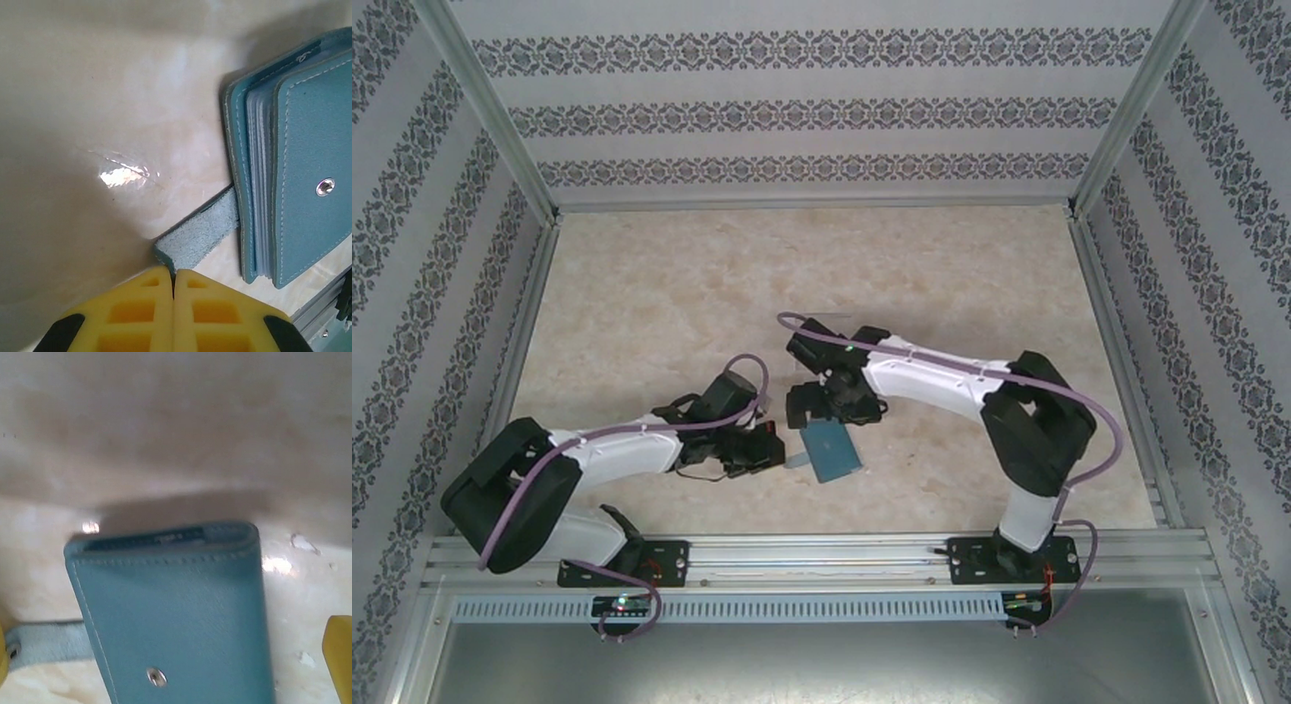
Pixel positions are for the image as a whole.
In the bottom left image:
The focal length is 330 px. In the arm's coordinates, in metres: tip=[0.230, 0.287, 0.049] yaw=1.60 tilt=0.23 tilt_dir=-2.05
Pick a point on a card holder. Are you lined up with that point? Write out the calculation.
Card holder: at (178, 621)
Going straight down, the gripper lands at: (173, 597)
Error right in the image ≈ 0.002 m
Error up in the image ≈ -0.010 m
Image right, in the arm's axes = (cos(yaw), sin(yaw)) = (cos(1.60), sin(1.60)) = (-0.029, 1.000)
Image up, in the arm's axes = (-sin(yaw), cos(yaw)) = (-1.000, -0.029)
Move = error right · image right + error up · image up = 0.002 · (-0.029, 1.000) + (-0.010) · (-1.000, -0.029) = (0.010, 0.002) m
New position = tip + move = (0.230, 0.287) + (0.010, 0.002) = (0.240, 0.289) m
Distance to move = √(0.010² + 0.002²) = 0.010 m
Lined up (within 0.02 m)? 0.010 < 0.02, so yes
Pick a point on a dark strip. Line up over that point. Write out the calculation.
Dark strip: at (162, 541)
Going straight down, the gripper lands at: (173, 597)
Error right in the image ≈ -0.007 m
Error up in the image ≈ 0.013 m
Image right, in the arm's axes = (cos(yaw), sin(yaw)) = (cos(1.60), sin(1.60)) = (-0.029, 1.000)
Image up, in the arm's axes = (-sin(yaw), cos(yaw)) = (-1.000, -0.029)
Move = error right · image right + error up · image up = -0.007 · (-0.029, 1.000) + 0.013 · (-1.000, -0.029) = (-0.013, -0.007) m
New position = tip + move = (0.230, 0.287) + (-0.013, -0.007) = (0.217, 0.280) m
Distance to move = √((-0.013)² + (-0.007)²) = 0.015 m
Already lined up (within 0.02 m)? 0.015 < 0.02, so yes
